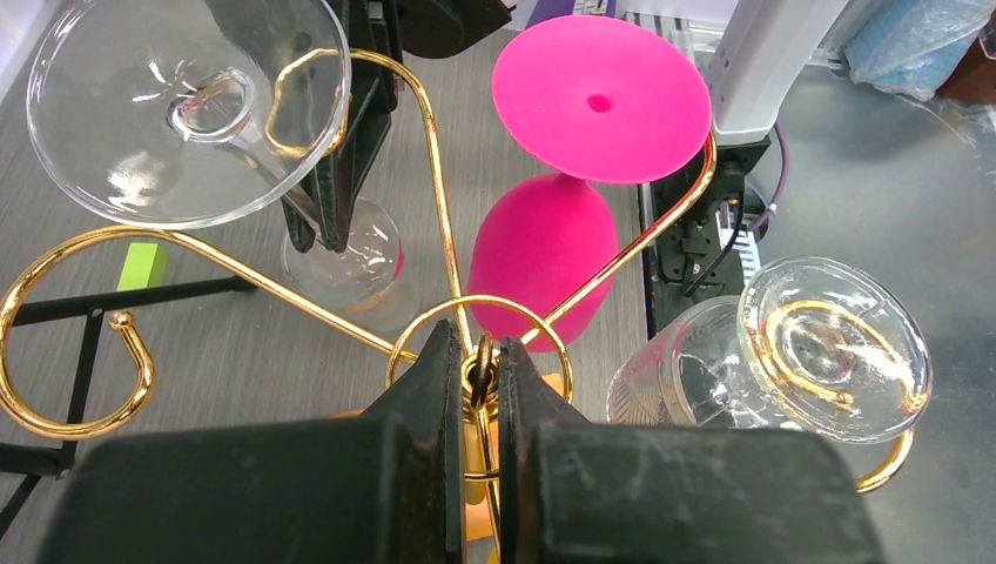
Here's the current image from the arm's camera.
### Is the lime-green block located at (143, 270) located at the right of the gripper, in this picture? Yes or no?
no

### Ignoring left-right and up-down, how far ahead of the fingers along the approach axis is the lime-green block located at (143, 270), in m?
About 0.22 m along the axis.

